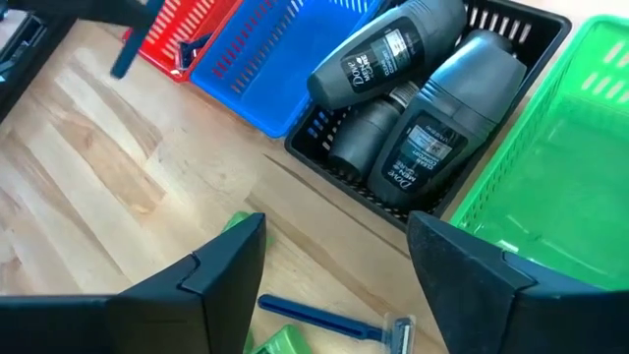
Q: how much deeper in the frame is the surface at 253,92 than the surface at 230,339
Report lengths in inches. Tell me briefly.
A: 9.3 in behind.
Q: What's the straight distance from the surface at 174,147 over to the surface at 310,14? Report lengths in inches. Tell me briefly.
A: Somewhere around 7.6 in.
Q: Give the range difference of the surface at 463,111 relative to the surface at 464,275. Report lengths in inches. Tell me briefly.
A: Roughly 3.6 in.
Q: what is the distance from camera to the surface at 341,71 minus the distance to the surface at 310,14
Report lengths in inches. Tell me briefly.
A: Something like -4.4 in.
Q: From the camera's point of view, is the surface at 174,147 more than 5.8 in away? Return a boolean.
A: True
